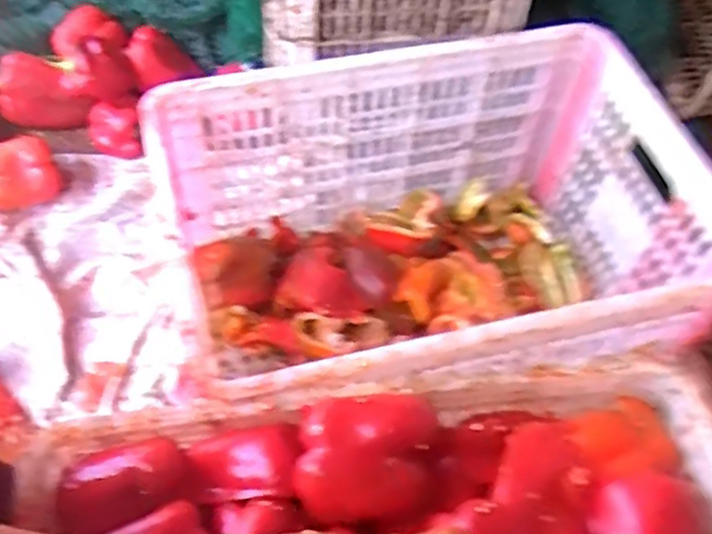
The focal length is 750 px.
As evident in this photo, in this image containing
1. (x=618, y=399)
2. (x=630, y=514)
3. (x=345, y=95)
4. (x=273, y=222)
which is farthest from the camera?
(x=273, y=222)

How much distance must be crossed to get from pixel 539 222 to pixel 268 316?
1.269ft

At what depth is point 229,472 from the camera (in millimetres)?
542

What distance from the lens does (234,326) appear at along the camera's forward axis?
0.89 metres

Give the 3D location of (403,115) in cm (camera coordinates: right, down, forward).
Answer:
(5.5, -17.7, 86.9)

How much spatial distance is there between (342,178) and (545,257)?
0.28 metres

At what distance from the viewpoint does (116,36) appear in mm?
1080

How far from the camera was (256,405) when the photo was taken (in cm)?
56.4

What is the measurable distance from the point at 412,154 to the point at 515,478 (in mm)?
481

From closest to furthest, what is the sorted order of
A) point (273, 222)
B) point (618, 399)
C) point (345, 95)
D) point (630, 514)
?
point (630, 514)
point (618, 399)
point (345, 95)
point (273, 222)

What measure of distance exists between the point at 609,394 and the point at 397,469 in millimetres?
209

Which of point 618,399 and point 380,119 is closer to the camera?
point 618,399

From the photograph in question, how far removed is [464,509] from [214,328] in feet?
1.52

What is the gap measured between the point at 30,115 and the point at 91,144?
0.308ft

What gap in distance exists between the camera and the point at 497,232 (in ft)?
3.29

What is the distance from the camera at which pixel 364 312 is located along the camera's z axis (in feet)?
2.84

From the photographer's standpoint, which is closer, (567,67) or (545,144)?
(567,67)

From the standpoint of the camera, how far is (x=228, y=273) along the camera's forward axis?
0.86 m

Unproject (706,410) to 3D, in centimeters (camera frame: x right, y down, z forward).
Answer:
(26.4, 10.8, 58.1)

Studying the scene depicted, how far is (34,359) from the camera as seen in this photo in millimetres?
878

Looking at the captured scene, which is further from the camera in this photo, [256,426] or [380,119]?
[380,119]

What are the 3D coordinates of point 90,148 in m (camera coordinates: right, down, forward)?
(-0.381, -0.170, 1.059)

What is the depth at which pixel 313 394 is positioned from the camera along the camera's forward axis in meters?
0.57
